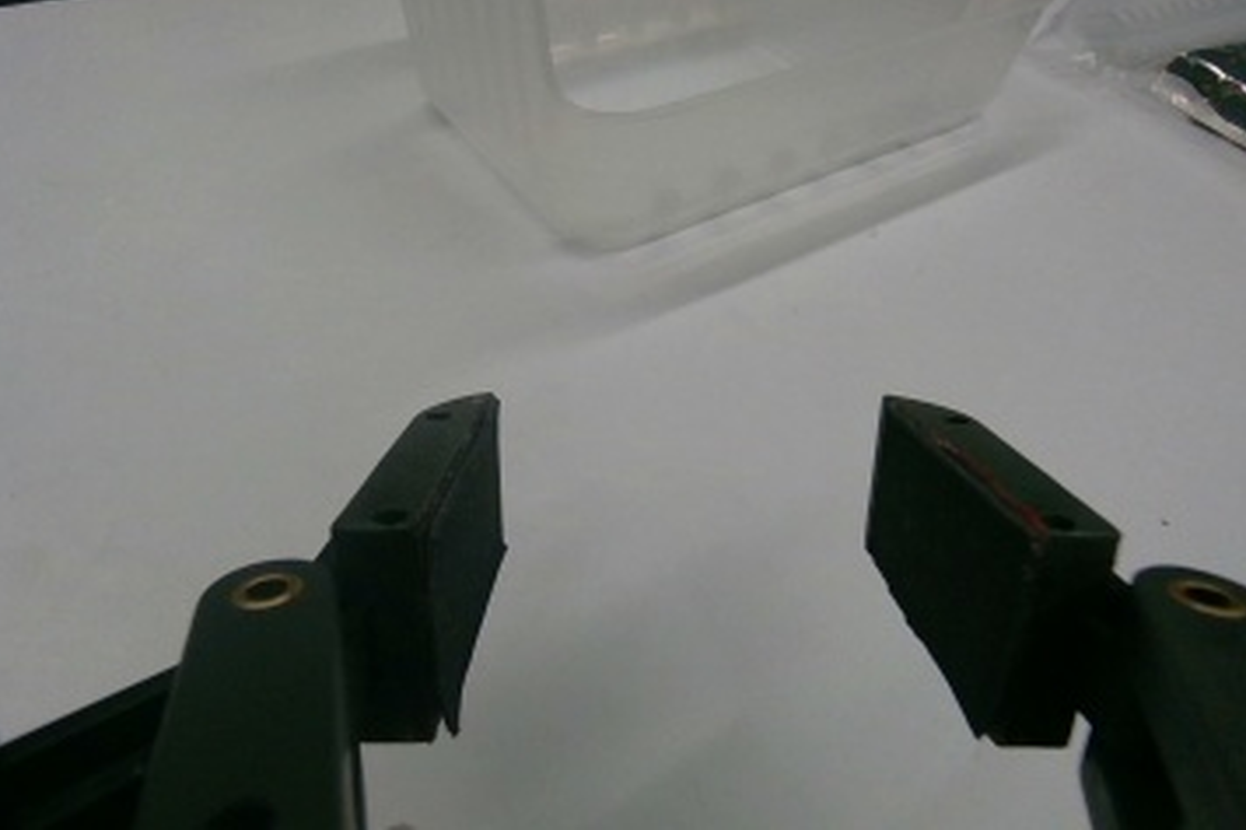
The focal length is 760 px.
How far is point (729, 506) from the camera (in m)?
0.184
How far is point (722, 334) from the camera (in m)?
0.224
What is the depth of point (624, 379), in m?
0.209
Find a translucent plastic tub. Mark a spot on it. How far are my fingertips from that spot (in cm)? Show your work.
Where the fingertips would meet: at (685, 453), depth ≈ 11.2 cm
Translucent plastic tub: at (813, 85), depth ≈ 24.1 cm
Ahead = object depth − fingertip depth = 24.1 − 11.2 = 12.9 cm
Right of the fingertips ≈ 5.3 cm
Down from the fingertips ≈ -11.0 cm
Distance = √(ahead² + right² + down²) = √(12.9² + 5.3² + (-11.0)²) = 17.8 cm
